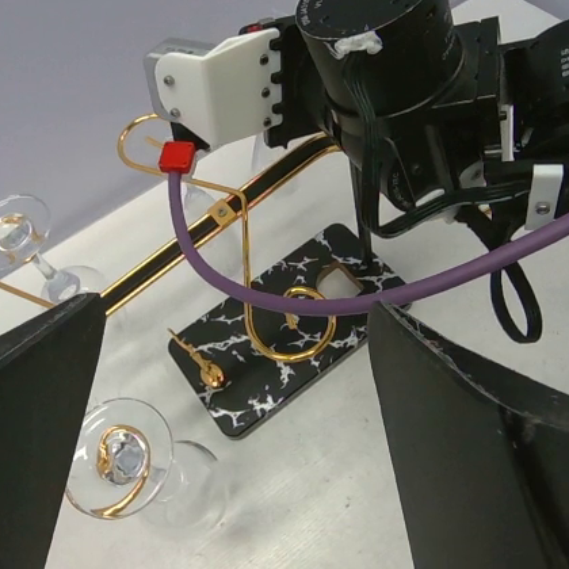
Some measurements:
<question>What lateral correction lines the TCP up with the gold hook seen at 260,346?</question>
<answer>right: 0.5 inches</answer>
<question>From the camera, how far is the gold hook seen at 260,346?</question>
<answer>~23.2 inches</answer>
